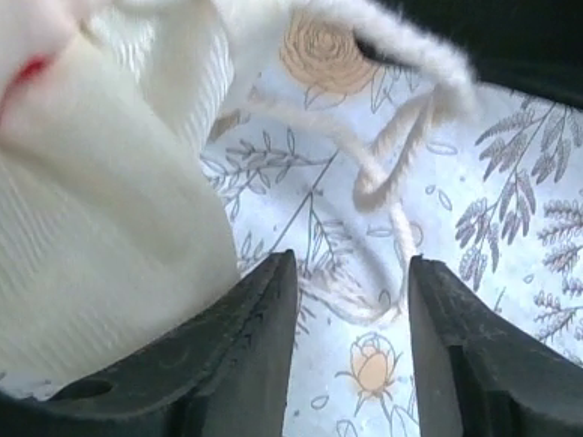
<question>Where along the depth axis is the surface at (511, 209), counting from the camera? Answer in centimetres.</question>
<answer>around 23.6 centimetres</answer>
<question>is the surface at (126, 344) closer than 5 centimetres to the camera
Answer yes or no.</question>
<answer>no</answer>
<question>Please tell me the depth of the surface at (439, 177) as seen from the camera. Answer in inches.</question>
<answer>around 9.2 inches</answer>
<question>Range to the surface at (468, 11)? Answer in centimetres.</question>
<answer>around 11.3 centimetres</answer>
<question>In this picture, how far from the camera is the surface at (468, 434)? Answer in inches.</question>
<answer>around 2.9 inches</answer>
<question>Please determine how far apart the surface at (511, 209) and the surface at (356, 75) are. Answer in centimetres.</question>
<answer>around 7.6 centimetres</answer>
